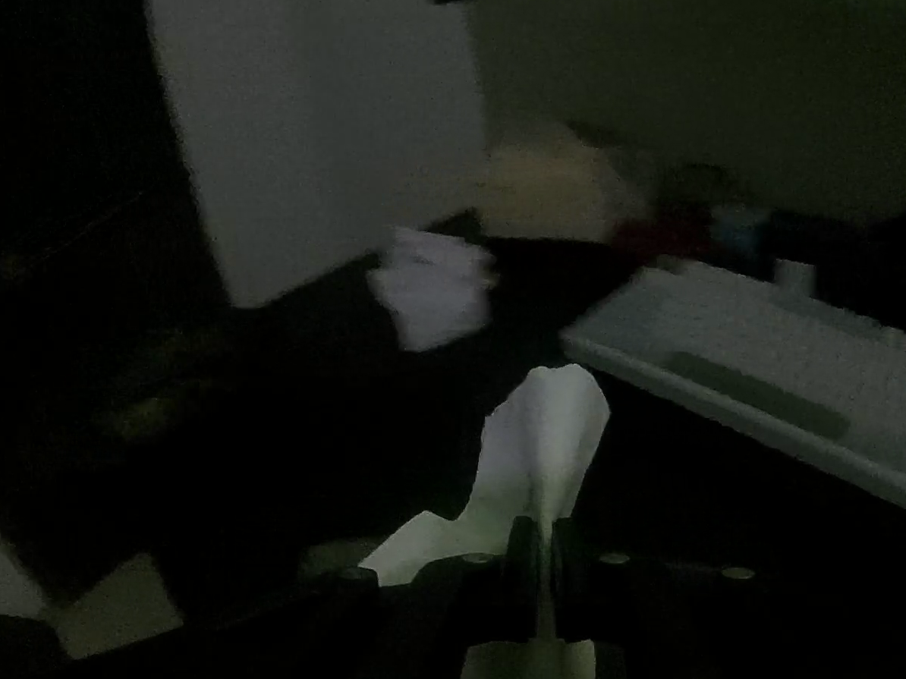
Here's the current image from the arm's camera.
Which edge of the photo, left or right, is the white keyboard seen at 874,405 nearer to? right
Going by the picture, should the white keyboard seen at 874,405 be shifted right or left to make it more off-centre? right
